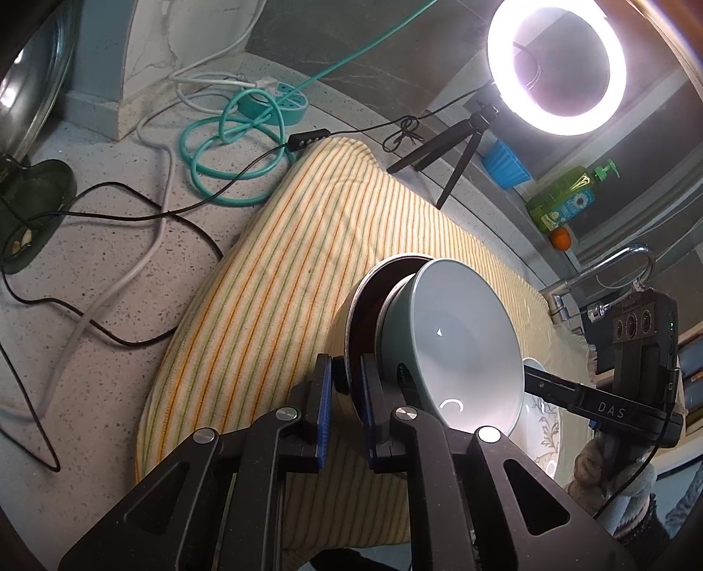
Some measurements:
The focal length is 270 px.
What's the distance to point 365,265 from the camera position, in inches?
9.7 inches
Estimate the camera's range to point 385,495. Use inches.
6.5 inches
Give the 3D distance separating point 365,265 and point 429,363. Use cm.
13.2 centimetres
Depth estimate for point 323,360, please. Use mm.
117 millimetres
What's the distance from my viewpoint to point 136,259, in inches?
6.7 inches
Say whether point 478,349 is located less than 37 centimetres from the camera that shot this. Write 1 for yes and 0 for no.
1
